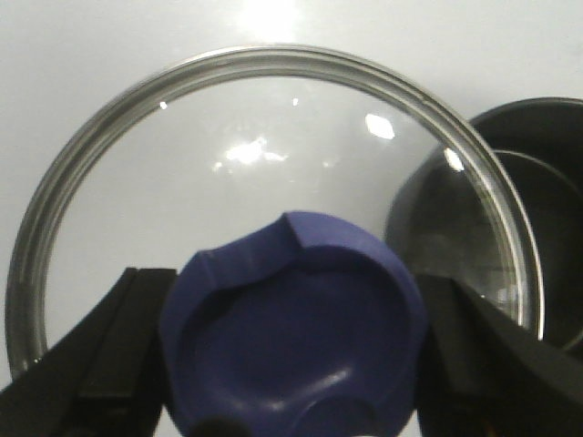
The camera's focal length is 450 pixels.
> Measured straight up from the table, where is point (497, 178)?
approx. 5.6 in
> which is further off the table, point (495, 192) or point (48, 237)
point (48, 237)
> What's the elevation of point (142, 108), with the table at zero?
approx. 6.5 in
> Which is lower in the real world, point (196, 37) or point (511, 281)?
point (196, 37)
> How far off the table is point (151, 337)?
approx. 9.4 in
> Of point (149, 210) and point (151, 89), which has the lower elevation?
point (149, 210)
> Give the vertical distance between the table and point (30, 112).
approx. 0.0 in
